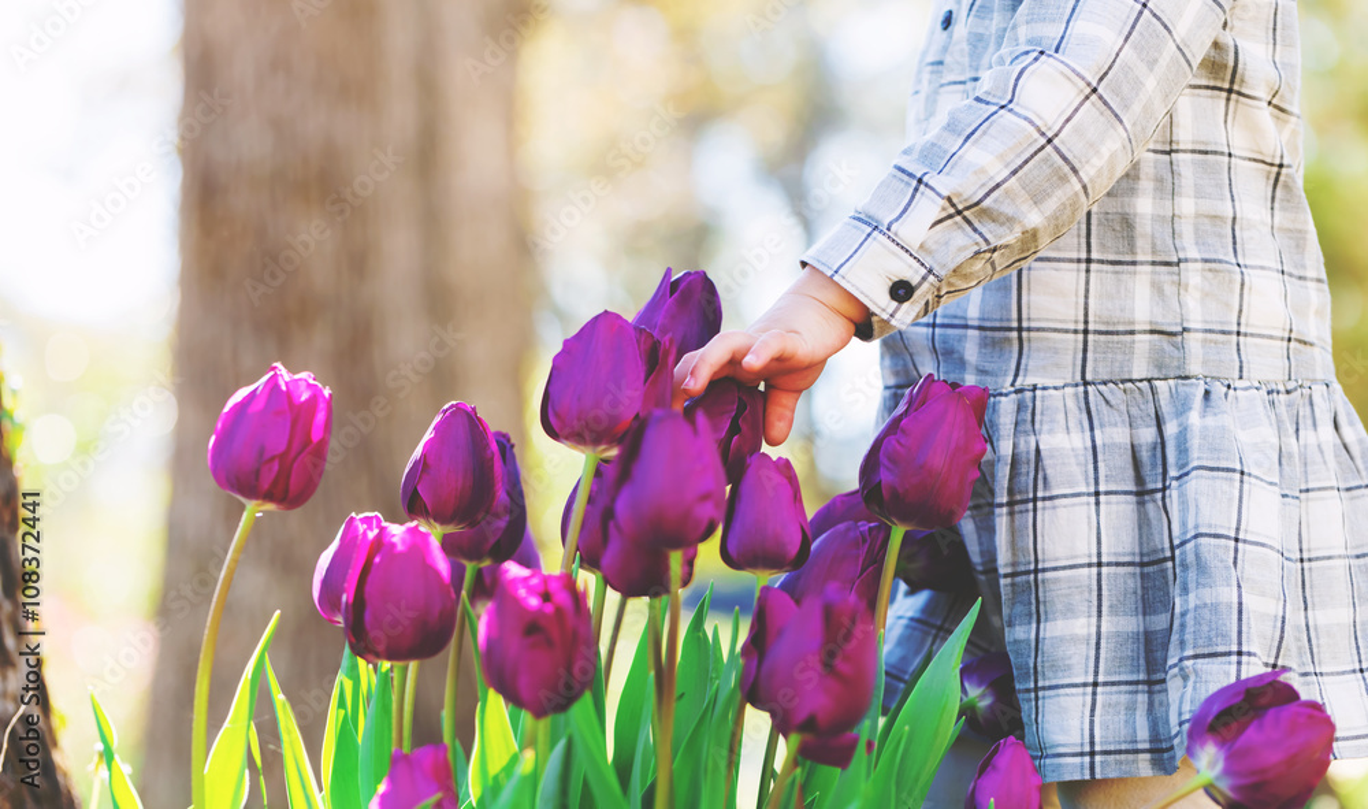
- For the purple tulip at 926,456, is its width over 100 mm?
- No
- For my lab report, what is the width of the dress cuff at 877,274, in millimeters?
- Measured across, the dress cuff at 877,274 comes to 58 mm.
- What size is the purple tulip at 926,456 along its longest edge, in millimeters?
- Along its longest axis, the purple tulip at 926,456 measures 66 mm.
